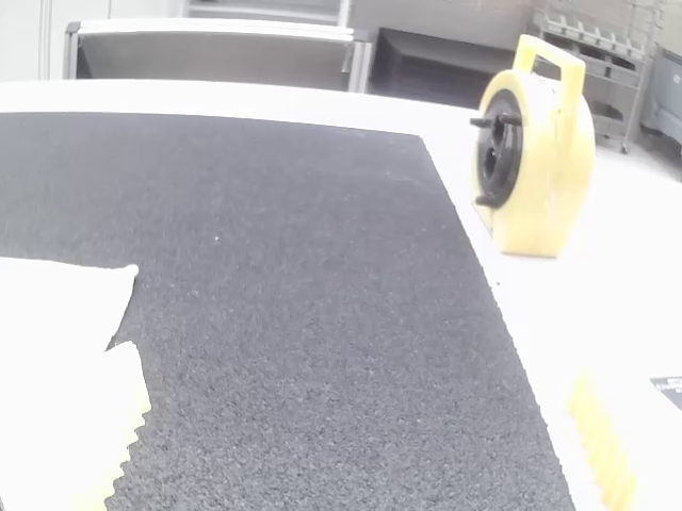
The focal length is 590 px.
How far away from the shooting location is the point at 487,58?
10.988 ft

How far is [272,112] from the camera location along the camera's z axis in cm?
90.7

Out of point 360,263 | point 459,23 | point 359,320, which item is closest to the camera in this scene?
point 359,320

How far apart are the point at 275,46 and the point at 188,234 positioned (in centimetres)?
96.1

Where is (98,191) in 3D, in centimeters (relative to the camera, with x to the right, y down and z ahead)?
(-27.1, -8.2, 58.3)

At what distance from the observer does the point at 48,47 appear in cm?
315.3

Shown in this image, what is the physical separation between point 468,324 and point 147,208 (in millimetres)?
332

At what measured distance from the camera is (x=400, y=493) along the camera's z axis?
0.315m

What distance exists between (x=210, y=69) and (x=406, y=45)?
2.122m

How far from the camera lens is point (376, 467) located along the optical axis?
0.331m

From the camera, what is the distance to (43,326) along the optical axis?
38.6cm

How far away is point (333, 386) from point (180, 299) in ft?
0.474

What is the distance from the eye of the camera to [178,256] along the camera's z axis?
0.498 metres

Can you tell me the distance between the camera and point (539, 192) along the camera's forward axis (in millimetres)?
572

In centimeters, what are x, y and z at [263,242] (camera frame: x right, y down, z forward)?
(-7.8, -2.2, 53.9)

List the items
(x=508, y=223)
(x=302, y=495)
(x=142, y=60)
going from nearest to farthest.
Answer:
(x=302, y=495)
(x=508, y=223)
(x=142, y=60)

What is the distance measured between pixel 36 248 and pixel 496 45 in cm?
390.4

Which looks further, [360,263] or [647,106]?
[647,106]

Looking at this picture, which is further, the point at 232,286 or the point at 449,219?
the point at 449,219

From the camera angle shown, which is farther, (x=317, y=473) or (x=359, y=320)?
(x=359, y=320)

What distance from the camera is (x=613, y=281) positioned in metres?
0.598

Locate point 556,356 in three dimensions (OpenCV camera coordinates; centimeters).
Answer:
(17.6, 7.6, 46.7)

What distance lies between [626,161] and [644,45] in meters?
1.083
